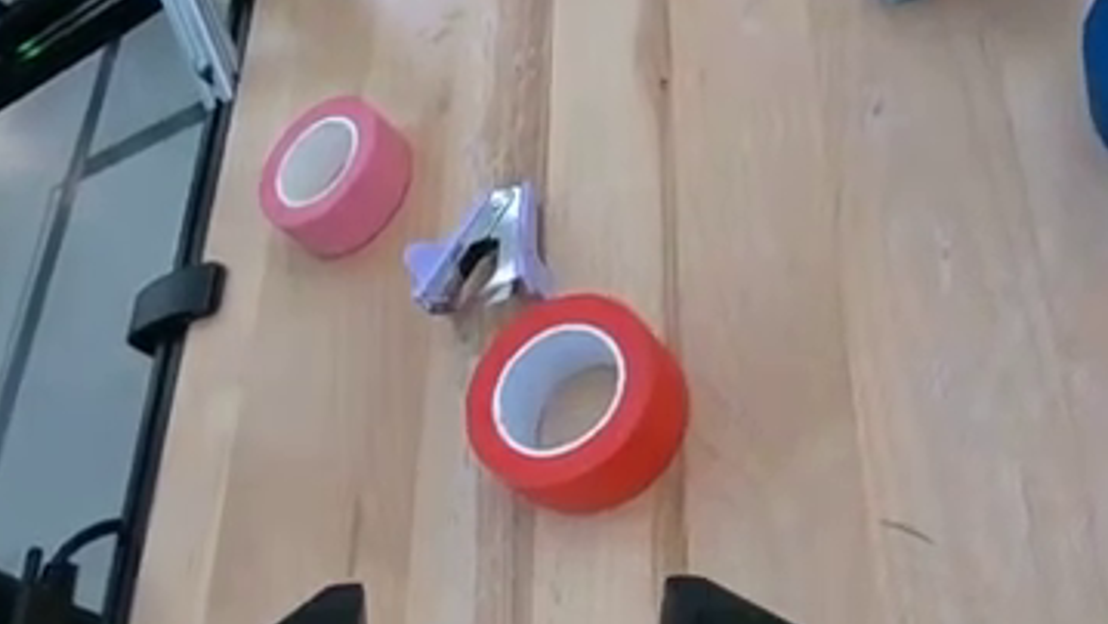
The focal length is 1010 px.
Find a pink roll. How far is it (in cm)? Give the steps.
Location: (337, 162)
Edges: (288, 233), (386, 122)
Span in the image = sqrt((386 - 288)^2 + (233 - 122)^2) = 148 px
Real span ≈ 5.8 cm
Distance from the camera = focal length * real span / span in the image = 1010 * 5.8 / 148 = 39.6 cm
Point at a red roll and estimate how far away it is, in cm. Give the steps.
Location: (572, 335)
Edges: (503, 481), (653, 331)
Span in the image = sqrt((653 - 503)^2 + (481 - 331)^2) = 212 px
Real span ≈ 5.9 cm
Distance from the camera = focal length * real span / span in the image = 1010 * 5.9 / 212 = 28.1 cm
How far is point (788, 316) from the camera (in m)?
0.280
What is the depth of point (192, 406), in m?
0.431
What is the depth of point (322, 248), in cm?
40.4
